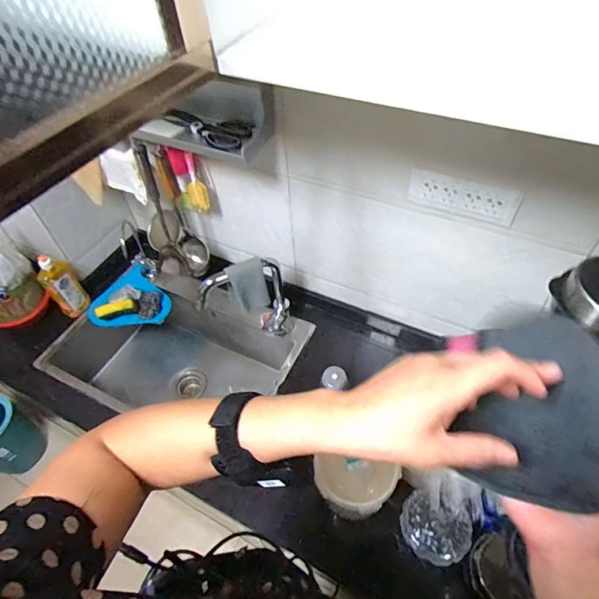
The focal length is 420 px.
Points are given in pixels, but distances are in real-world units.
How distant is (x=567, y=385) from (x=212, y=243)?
3.426 feet

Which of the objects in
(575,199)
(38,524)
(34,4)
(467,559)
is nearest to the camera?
(38,524)

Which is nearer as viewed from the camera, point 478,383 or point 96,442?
point 478,383

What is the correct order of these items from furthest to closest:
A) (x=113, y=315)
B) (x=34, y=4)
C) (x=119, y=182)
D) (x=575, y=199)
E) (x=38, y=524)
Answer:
1. (x=113, y=315)
2. (x=119, y=182)
3. (x=575, y=199)
4. (x=34, y=4)
5. (x=38, y=524)

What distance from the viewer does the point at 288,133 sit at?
82.2 centimetres

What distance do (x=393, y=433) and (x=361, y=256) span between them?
756mm

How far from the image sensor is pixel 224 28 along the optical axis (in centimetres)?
44.3

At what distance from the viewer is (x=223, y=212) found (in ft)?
3.650

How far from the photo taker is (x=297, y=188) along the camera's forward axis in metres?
0.918

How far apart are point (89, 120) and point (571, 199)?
2.293 ft

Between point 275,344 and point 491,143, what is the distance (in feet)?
2.894

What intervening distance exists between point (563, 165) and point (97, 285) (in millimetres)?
1168

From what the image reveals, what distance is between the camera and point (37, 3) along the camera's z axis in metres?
0.297

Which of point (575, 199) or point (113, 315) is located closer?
point (575, 199)

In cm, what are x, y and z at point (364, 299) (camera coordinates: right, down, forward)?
(17.1, -0.1, 110.1)

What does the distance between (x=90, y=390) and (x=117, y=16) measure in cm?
116.9

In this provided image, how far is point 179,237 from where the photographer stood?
1.111 m

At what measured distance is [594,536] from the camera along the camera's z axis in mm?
299

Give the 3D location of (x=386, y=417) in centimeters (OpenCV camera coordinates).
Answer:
(6.1, 8.3, 29.2)

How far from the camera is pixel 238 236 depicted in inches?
46.30

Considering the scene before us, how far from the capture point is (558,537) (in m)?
0.307

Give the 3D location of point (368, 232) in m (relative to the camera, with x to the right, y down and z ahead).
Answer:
(0.157, -0.152, 0.946)

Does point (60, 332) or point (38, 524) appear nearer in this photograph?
point (38, 524)
